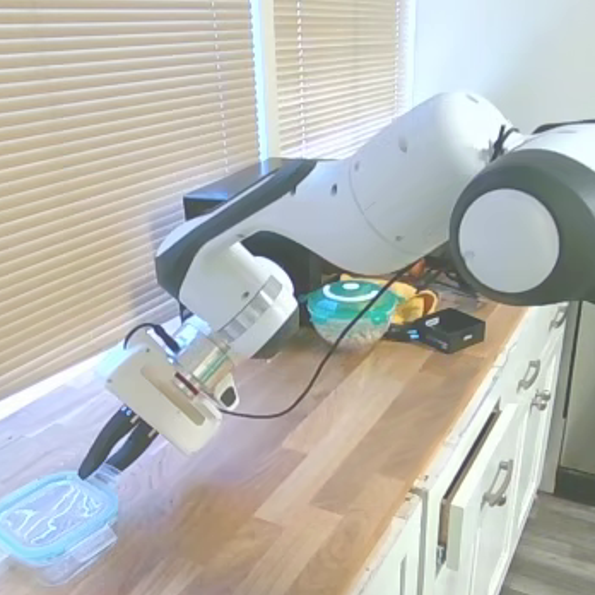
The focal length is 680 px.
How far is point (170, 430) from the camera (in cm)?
85.6
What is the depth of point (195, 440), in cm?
89.4
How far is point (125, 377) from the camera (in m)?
0.778
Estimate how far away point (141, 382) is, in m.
0.795
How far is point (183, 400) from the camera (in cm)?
85.5
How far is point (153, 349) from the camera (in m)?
0.788
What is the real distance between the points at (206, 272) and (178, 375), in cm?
15.6
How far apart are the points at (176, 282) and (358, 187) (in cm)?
24.6
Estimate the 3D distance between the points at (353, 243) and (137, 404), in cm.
34.8
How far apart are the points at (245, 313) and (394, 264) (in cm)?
19.8
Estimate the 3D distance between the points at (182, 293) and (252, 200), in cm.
14.9
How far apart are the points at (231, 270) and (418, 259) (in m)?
0.219
